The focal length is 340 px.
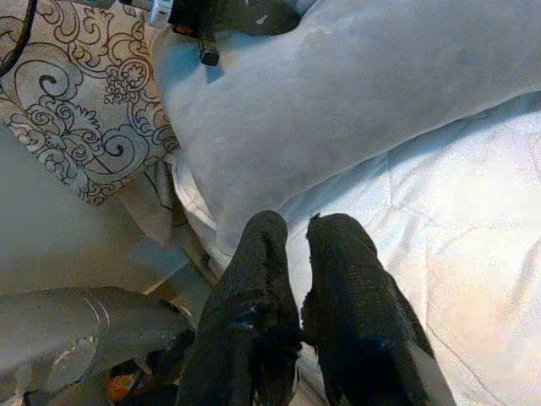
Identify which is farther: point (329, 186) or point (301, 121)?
point (329, 186)

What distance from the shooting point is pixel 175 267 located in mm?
852

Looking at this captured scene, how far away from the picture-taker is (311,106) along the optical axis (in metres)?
0.234

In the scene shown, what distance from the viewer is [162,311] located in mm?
467

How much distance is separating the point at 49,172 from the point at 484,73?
15.69 inches

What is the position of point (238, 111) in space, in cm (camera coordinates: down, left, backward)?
(-6.1, 2.0, -23.9)

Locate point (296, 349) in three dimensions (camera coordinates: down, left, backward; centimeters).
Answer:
(3.1, -0.6, -7.1)

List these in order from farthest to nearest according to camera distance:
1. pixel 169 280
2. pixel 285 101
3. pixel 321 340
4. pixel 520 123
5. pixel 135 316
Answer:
pixel 169 280 → pixel 135 316 → pixel 520 123 → pixel 285 101 → pixel 321 340

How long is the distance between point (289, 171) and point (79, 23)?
0.231 meters

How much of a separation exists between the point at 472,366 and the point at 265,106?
0.707 feet

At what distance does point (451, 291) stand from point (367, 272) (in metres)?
0.206

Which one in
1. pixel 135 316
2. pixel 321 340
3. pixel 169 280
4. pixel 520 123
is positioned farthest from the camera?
pixel 169 280

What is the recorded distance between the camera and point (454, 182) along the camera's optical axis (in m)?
0.275

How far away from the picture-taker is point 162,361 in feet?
1.507

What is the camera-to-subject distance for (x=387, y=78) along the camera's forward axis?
23.4 centimetres

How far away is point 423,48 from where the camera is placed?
23.1cm

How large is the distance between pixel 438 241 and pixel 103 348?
337mm

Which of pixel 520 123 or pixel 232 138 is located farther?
pixel 520 123

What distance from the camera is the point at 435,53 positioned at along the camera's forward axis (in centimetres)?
23.3

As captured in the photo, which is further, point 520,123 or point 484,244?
point 520,123

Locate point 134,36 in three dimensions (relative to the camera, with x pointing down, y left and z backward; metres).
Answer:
(-0.157, 0.128, -0.332)

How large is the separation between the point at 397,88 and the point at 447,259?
127 mm

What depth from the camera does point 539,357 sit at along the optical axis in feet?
0.678
